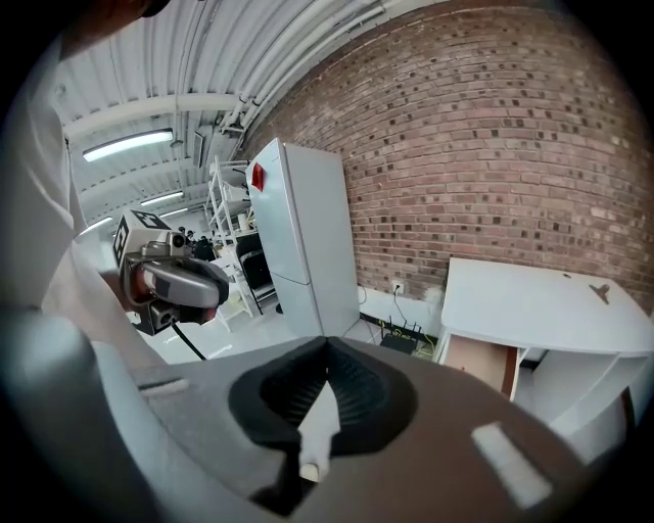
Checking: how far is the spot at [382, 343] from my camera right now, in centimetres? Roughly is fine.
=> It's about 114 centimetres away.
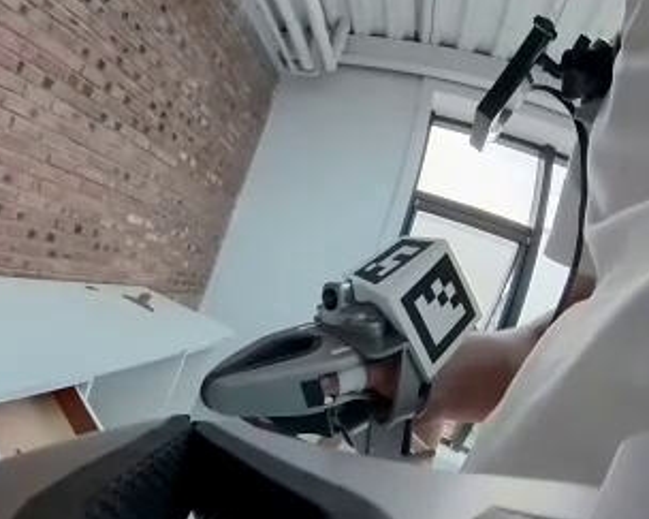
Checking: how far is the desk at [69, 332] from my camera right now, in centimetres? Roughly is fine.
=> It's about 67 centimetres away.
